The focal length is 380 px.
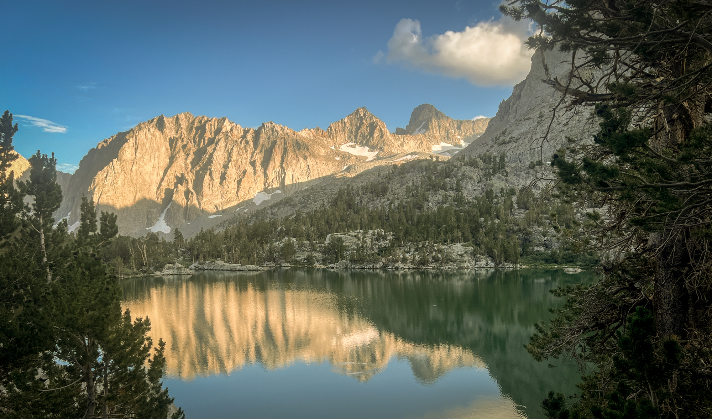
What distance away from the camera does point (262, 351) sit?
36656 mm

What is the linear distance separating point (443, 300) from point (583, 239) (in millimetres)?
51021

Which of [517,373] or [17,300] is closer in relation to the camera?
[17,300]

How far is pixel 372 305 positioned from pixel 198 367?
30297 mm

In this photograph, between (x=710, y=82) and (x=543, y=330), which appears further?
(x=543, y=330)

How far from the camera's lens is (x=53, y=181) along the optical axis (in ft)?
83.8

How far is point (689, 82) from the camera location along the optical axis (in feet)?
22.5

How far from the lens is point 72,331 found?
41.3ft

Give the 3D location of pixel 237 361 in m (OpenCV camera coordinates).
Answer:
(-10.44, 13.40, 33.56)

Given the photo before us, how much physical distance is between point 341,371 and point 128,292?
5995 centimetres

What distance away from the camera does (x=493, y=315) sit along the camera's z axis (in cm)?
5000

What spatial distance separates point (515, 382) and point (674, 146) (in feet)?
78.7

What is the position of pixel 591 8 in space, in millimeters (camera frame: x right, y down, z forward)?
(4914, -4184, 7953)

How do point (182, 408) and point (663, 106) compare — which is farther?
point (182, 408)

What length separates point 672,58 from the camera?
27.6ft

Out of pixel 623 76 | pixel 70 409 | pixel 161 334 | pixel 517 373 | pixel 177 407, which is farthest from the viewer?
pixel 161 334

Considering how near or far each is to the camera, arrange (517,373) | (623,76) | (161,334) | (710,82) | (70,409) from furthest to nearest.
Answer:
(161,334) → (517,373) → (70,409) → (623,76) → (710,82)

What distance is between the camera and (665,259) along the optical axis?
894 cm

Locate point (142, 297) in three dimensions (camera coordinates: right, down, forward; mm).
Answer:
(-37743, 15551, 67500)

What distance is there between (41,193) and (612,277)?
101 feet

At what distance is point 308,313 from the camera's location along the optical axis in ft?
173

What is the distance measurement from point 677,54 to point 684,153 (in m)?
3.19

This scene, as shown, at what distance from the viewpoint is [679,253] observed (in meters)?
8.74
